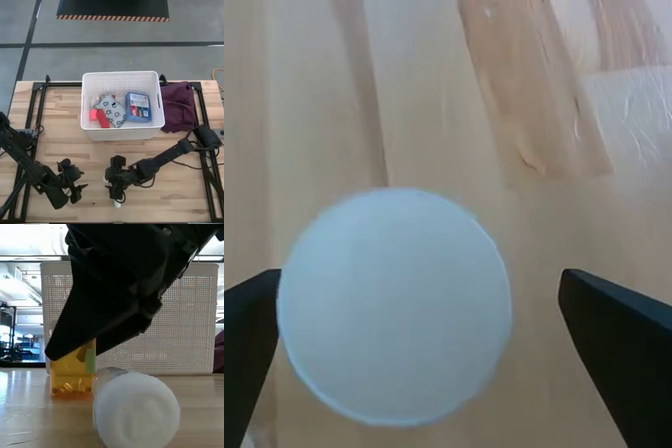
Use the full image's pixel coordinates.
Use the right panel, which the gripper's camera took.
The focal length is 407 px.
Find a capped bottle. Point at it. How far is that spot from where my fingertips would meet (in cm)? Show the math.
Where the fingertips would meet: at (433, 292), depth ≈ 10.9 cm
Capped bottle: at (393, 305), depth ≈ 8.0 cm
Forward = object depth - fingertip depth = 8.0 - 10.9 = -2.9 cm
Right of the fingertips ≈ -1.1 cm
Down from the fingertips ≈ -0.2 cm
Total distance = sqrt(forward^2 + right^2 + down^2) = sqrt((-2.9)^2 + (-1.1)^2 + (-0.2)^2) = 3.1 cm
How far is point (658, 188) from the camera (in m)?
0.159
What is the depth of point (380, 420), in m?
0.074
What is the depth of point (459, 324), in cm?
7.9
